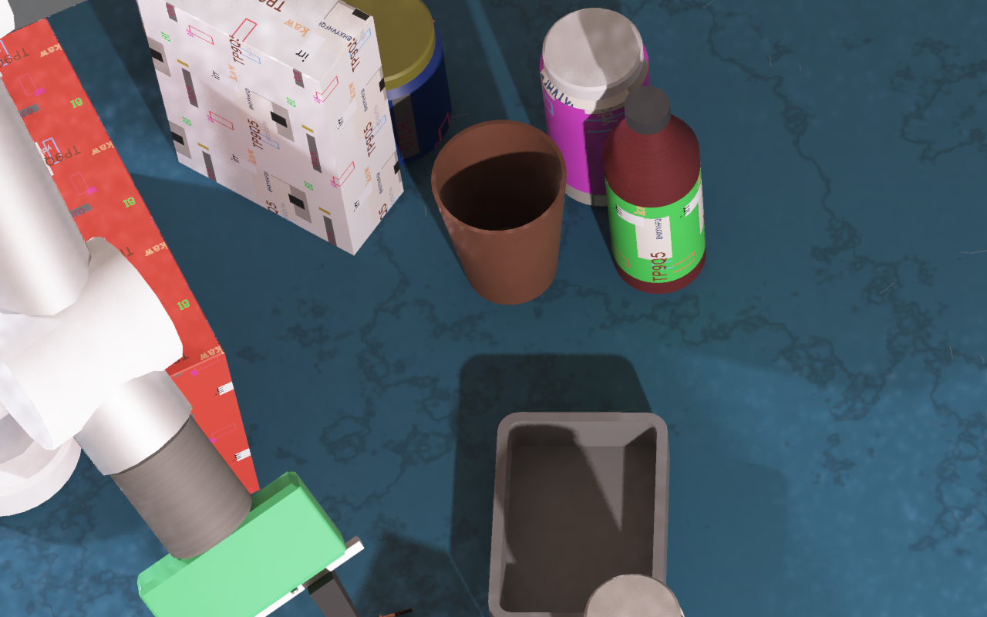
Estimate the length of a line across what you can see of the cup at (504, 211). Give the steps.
Real span ~ 8.6 cm
Edges: (437, 204), (561, 218)
Apparent span = sqrt((561 - 437)**2 + (218 - 204)**2) = 125 px
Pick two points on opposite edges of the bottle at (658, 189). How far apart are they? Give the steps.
Real span ~ 6.3 cm
Edges: (606, 193), (701, 186)
Apparent span = sqrt((701 - 606)**2 + (193 - 186)**2) = 95 px
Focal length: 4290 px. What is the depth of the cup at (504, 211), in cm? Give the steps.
Distance from the camera = focal length * real span / apparent span = 4290 * 8.6 / 125 = 295.2 cm
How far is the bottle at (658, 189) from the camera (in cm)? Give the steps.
Distance from the camera = focal length * real span / apparent span = 4290 * 6.3 / 95 = 284.5 cm
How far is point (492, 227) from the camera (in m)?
2.972
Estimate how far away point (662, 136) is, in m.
2.813
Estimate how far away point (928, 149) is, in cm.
298.7
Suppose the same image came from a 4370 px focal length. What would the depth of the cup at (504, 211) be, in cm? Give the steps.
Distance from the camera = focal length * real span / apparent span = 4370 * 8.6 / 125 = 300.7 cm
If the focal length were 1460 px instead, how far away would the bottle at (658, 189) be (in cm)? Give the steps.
Distance from the camera = focal length * real span / apparent span = 1460 * 6.3 / 95 = 96.8 cm
